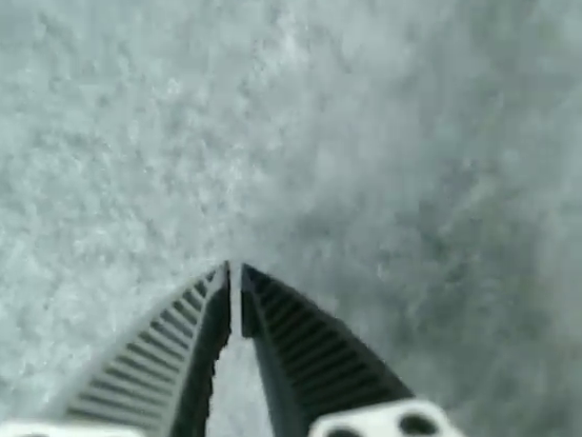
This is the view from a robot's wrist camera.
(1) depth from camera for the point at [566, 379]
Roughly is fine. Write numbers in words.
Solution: sixteen centimetres
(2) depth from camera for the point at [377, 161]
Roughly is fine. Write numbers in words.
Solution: sixteen centimetres
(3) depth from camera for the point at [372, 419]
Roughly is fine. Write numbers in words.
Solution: seven centimetres
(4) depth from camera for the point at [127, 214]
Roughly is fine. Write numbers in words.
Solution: sixteen centimetres
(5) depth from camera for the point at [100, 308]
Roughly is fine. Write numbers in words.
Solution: sixteen centimetres
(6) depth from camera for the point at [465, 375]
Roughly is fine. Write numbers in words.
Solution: sixteen centimetres
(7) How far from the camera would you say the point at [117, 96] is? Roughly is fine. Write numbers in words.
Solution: sixteen centimetres
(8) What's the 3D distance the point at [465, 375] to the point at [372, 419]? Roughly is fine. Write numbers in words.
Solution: ten centimetres
